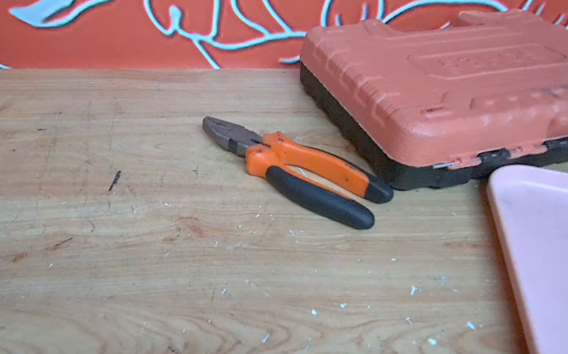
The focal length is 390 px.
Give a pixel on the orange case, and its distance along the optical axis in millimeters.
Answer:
(494, 96), 323 millimeters

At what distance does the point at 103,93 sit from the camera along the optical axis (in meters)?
0.39

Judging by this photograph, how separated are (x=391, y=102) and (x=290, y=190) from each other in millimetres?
94

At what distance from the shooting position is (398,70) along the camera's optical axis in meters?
0.35

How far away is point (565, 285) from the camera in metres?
0.27

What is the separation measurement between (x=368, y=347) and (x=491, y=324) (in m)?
0.07

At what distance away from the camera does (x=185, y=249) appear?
0.25 meters

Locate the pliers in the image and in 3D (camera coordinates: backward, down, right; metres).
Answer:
[290,174], at (-0.294, -0.001, 0.002)

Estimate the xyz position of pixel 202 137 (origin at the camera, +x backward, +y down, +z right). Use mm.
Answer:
(-352, -33, -77)

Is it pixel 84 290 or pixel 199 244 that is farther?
pixel 199 244

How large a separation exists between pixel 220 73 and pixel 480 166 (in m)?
0.27

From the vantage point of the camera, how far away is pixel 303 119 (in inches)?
15.33

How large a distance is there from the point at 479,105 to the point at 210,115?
0.22 metres

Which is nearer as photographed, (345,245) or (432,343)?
(432,343)

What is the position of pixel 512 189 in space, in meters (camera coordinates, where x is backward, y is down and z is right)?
(-0.332, 0.011, 0.168)

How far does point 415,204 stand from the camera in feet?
1.02

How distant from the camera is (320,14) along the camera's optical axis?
477 millimetres

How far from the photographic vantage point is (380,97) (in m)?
0.31

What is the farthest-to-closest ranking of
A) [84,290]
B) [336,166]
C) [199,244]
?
[336,166]
[199,244]
[84,290]
